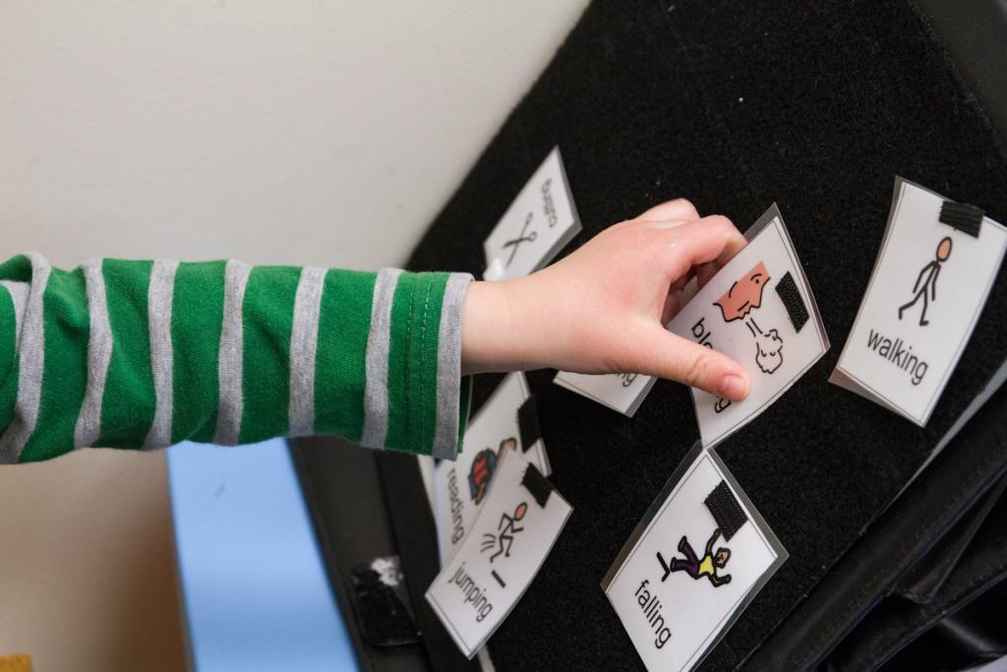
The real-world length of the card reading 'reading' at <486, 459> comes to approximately 7.7 centimeters.
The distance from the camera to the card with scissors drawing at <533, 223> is 51.8 centimeters.
